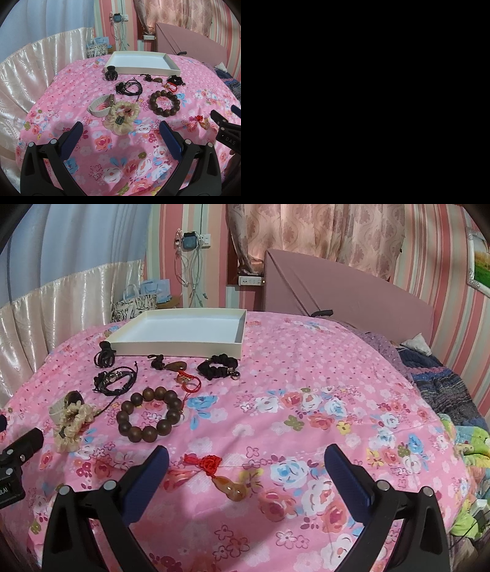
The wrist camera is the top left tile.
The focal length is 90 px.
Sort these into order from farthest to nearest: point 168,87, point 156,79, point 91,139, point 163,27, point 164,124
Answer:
point 163,27, point 156,79, point 168,87, point 91,139, point 164,124

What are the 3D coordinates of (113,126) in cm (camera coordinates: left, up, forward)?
(1.5, -6.5, 19.1)

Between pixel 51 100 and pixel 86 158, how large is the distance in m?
0.23

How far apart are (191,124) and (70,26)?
2.702ft

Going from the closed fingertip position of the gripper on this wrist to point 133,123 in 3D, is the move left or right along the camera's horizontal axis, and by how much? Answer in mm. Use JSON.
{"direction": "right", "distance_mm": 30}

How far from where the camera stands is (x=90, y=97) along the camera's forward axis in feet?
0.93

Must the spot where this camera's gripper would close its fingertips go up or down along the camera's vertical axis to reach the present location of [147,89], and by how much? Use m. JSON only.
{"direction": "up", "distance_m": 0.058}

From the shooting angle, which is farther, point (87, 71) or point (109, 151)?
point (87, 71)

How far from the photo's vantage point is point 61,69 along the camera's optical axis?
50.4 cm

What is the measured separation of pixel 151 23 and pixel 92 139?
1353mm

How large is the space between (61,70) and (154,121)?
0.56m

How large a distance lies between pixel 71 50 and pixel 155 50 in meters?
1.03

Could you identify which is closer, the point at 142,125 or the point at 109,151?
the point at 109,151

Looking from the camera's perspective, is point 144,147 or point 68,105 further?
point 68,105

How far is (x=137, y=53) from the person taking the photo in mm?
523

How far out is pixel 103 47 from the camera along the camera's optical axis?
0.77 meters

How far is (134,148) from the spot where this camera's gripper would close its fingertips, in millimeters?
75

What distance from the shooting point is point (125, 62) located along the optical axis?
46.5cm

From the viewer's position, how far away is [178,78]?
31.3 centimetres

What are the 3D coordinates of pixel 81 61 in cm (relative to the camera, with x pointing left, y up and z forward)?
(26.4, 23.4, 55.6)

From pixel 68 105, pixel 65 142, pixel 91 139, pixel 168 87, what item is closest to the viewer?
pixel 65 142

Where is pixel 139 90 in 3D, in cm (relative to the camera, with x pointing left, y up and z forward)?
(-5.9, 1.7, 28.5)

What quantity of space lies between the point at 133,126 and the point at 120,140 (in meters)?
0.04

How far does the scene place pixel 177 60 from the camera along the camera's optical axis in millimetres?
477

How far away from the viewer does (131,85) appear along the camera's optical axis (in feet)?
1.03

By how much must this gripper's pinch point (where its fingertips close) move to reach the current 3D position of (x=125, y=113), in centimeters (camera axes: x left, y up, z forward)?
(-1.1, -0.5, 7.9)

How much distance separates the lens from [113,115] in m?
0.20
